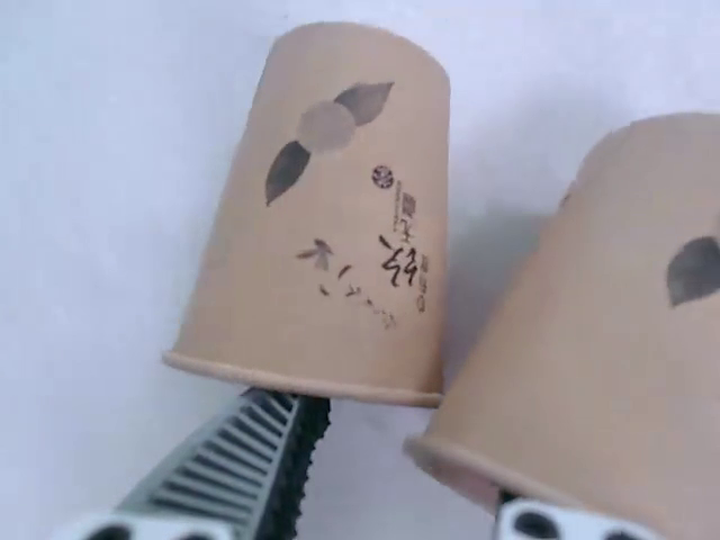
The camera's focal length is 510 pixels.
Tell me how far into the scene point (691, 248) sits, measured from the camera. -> Estimated at 8.6 centimeters.
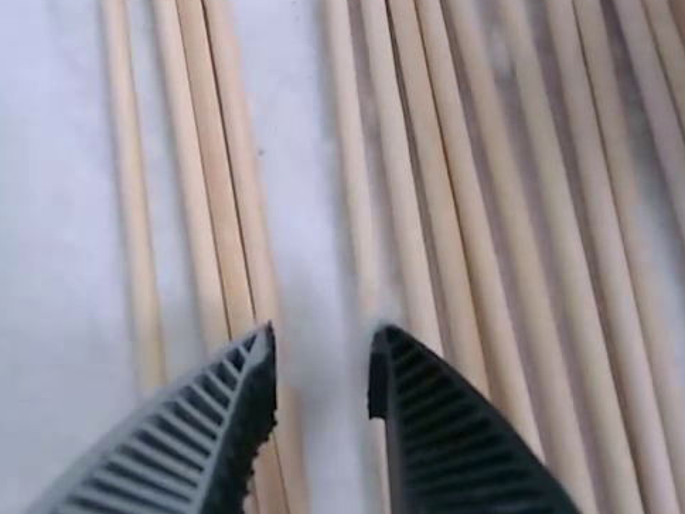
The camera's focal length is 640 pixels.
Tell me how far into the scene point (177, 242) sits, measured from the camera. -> Estimated at 14.6 centimeters.
